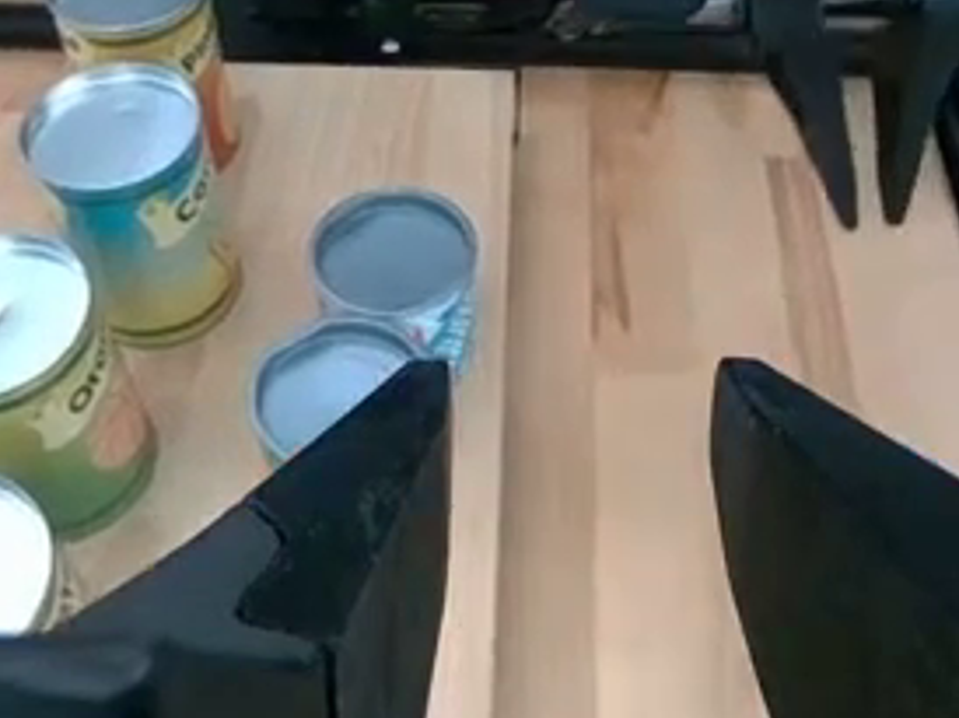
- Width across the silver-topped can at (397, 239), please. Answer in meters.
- roughly 0.068 m
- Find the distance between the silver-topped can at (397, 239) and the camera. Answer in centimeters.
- roughly 44.5 cm
